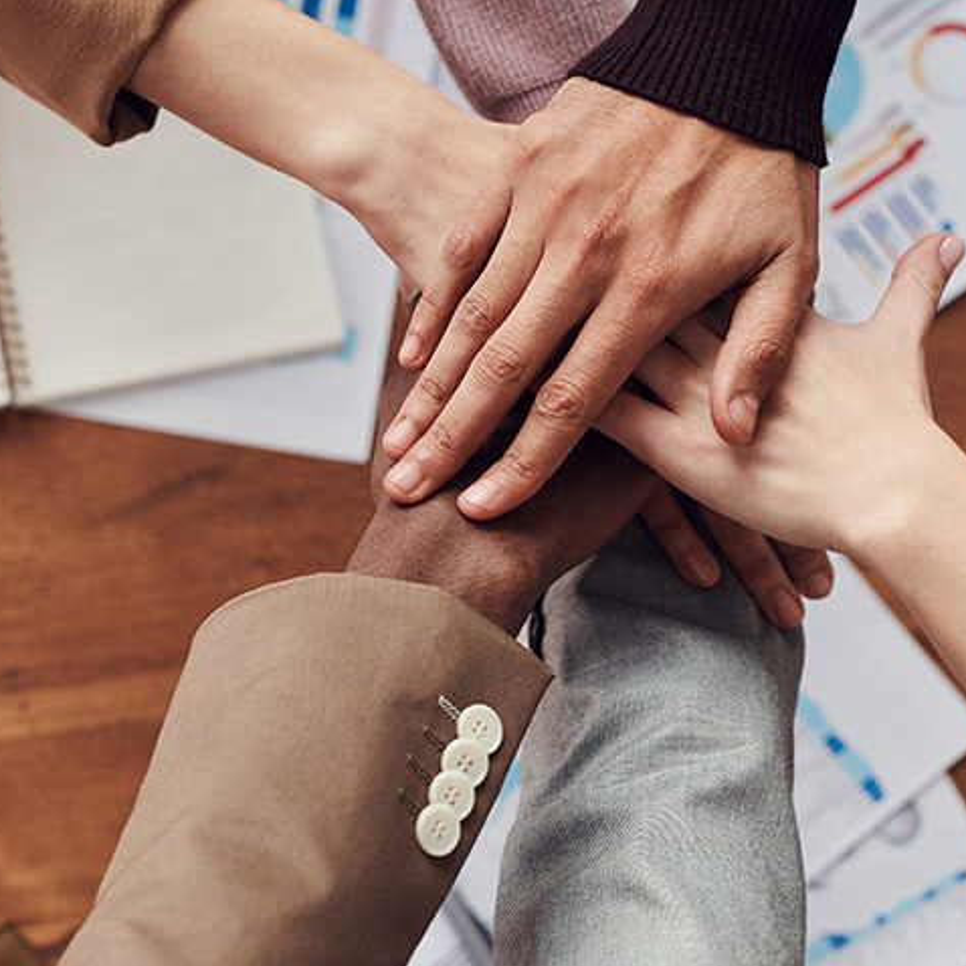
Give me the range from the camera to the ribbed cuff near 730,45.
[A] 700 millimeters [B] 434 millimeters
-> [A] 700 millimeters
